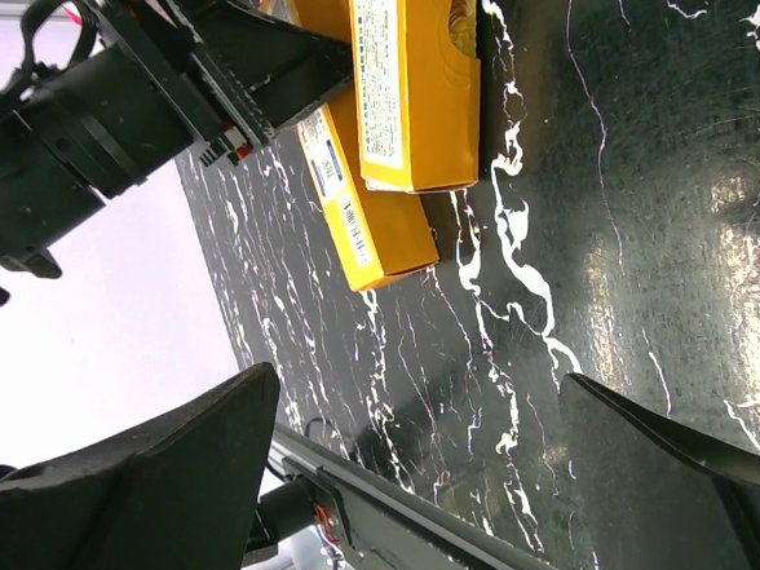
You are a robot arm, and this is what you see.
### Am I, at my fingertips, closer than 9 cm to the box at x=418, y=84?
No.

